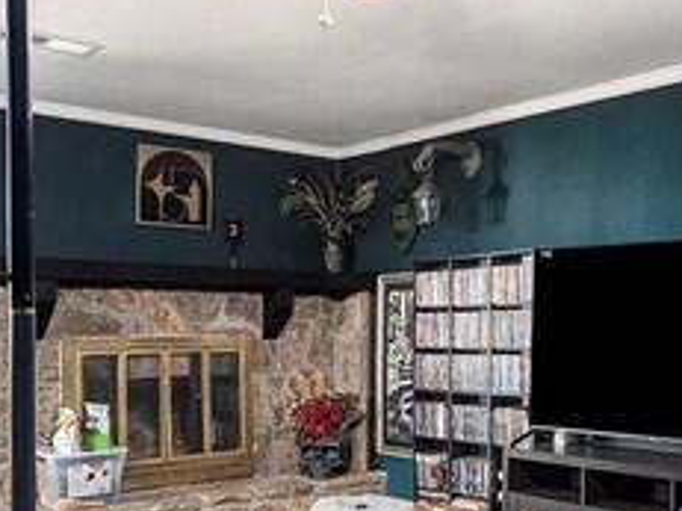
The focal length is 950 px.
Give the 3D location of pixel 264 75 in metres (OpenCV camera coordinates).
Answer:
(-0.32, -0.82, 4.74)

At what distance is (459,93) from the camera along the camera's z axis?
4.90 meters

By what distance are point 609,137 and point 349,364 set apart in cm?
241

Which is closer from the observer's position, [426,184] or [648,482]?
[648,482]

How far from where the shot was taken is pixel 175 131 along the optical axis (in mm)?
5888

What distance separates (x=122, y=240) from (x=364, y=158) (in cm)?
156

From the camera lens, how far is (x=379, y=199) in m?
6.06

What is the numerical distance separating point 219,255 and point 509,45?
2.54 m

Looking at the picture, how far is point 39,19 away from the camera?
13.6 ft

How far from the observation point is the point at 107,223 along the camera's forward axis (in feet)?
18.6

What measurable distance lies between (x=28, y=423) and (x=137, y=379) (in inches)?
158

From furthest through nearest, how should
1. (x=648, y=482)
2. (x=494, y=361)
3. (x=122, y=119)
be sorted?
(x=122, y=119)
(x=494, y=361)
(x=648, y=482)

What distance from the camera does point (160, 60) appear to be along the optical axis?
15.1 ft

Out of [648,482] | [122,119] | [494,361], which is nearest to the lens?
[648,482]

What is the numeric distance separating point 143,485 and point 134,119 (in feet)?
6.71

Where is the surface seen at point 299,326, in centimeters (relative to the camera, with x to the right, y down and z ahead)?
(-23, 46, 617)

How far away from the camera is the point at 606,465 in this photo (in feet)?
12.5

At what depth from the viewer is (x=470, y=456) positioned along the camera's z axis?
5.02 meters

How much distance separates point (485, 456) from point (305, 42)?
7.34 feet

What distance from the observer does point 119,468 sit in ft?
16.9

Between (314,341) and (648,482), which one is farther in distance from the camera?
(314,341)

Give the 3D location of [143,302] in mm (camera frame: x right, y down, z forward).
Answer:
(-1068, 291, 5665)
